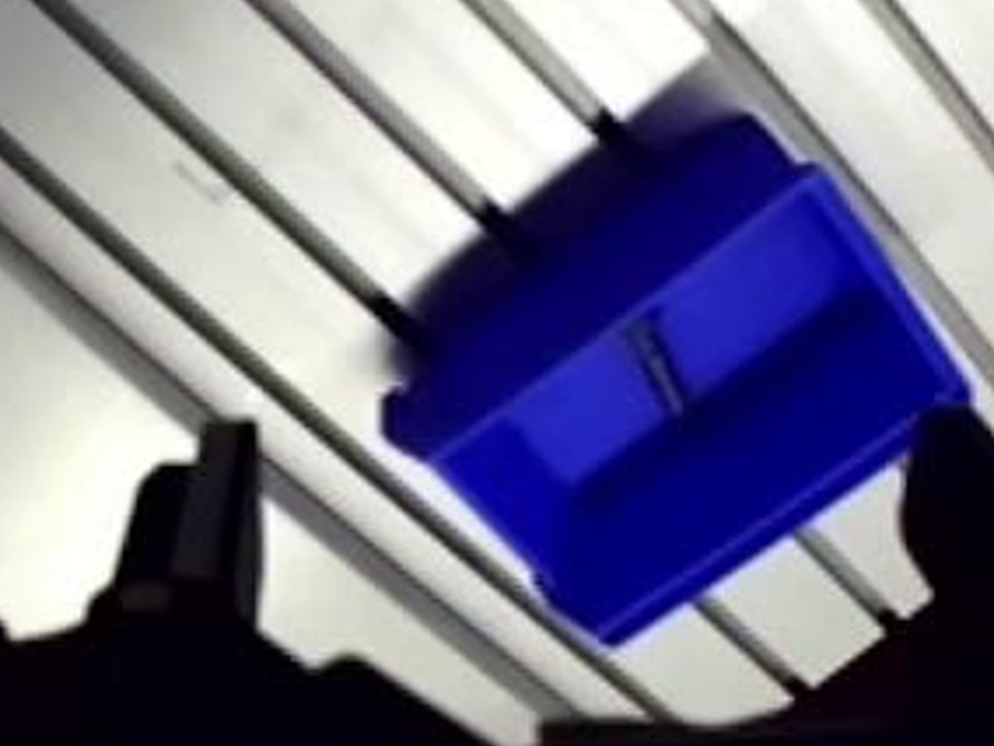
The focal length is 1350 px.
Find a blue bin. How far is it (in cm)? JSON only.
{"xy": [701, 369], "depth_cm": 48.0}
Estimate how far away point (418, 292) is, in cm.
47.2
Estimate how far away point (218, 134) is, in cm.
45.1
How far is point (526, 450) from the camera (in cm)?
49.0
